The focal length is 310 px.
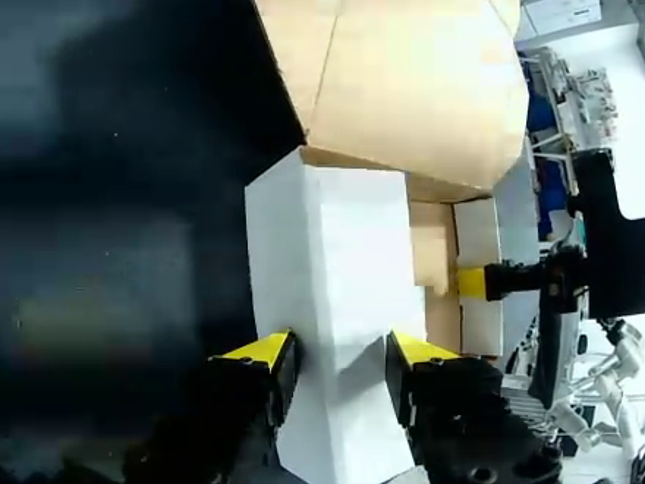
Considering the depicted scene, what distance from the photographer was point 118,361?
3.50 inches

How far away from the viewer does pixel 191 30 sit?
109mm

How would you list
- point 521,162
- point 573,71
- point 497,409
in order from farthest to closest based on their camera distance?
point 573,71
point 521,162
point 497,409

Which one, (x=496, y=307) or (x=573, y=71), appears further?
(x=573, y=71)

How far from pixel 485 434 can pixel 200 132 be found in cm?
14.0

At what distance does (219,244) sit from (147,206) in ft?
0.108

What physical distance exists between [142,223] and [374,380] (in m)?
0.104

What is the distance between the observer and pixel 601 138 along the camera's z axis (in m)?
2.805

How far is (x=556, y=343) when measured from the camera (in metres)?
0.932

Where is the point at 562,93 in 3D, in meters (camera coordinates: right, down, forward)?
(3.258, -1.986, 2.915)

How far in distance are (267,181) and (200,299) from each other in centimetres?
5.4

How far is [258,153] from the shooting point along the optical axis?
5.25 inches

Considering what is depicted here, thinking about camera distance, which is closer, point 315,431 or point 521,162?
point 315,431

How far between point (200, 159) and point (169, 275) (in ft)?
0.155

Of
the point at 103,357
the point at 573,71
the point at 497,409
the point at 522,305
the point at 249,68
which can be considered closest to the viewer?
the point at 497,409

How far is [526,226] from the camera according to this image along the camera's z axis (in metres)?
0.461

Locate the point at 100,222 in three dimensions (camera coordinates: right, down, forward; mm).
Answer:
(-79, -5, 89)

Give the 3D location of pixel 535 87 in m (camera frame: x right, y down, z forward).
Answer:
(2.942, -2.109, 3.141)

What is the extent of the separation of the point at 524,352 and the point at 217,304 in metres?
3.830

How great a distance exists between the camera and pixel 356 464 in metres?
0.104

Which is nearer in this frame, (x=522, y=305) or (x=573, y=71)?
(x=522, y=305)

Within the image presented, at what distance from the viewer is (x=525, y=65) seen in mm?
3154

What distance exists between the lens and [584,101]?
2.920 meters
